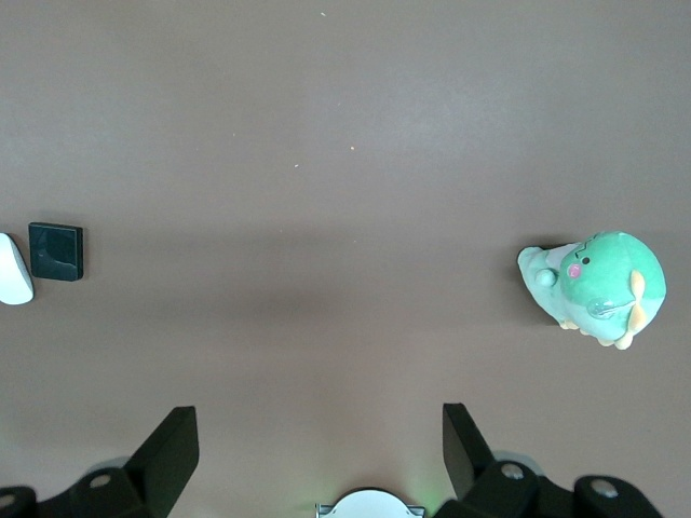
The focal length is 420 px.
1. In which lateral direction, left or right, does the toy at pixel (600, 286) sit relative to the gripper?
Right, no doubt.
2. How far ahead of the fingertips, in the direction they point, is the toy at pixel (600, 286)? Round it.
It's 0.28 metres.
